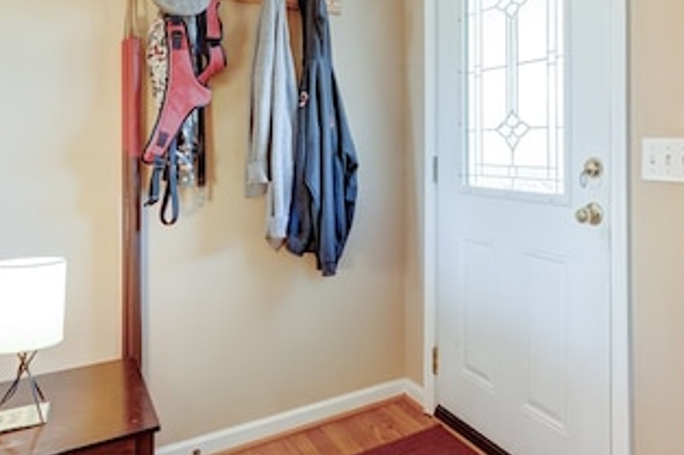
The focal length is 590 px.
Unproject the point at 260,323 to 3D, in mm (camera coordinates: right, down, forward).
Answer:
(-285, 347, 2441)

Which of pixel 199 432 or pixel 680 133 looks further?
pixel 199 432

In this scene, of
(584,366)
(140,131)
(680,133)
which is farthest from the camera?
(140,131)

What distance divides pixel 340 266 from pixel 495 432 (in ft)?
2.90

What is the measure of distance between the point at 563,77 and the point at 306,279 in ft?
4.30

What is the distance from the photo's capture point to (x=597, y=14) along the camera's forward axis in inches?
60.8

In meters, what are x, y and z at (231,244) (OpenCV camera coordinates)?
(-0.38, 0.05, 2.34)

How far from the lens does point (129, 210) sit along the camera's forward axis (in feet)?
6.98

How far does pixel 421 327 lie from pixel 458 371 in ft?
0.93

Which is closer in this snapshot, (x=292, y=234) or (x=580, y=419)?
(x=580, y=419)

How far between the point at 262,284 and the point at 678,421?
1.52 meters

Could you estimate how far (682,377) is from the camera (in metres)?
1.44

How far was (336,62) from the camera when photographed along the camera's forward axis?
7.91 ft

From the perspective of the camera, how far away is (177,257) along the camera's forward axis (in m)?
2.26

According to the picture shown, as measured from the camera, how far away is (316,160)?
88.1 inches

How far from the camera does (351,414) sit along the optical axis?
8.66ft

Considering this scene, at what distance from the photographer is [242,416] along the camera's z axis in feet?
8.08

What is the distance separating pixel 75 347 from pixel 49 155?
2.04ft

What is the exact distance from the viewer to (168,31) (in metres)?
2.00

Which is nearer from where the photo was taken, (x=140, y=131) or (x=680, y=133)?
(x=680, y=133)

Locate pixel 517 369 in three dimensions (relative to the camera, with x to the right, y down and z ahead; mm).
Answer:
(622, 486, 2066)

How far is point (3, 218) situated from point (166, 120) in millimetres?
543

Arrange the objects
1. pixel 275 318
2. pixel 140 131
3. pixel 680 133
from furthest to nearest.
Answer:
1. pixel 275 318
2. pixel 140 131
3. pixel 680 133
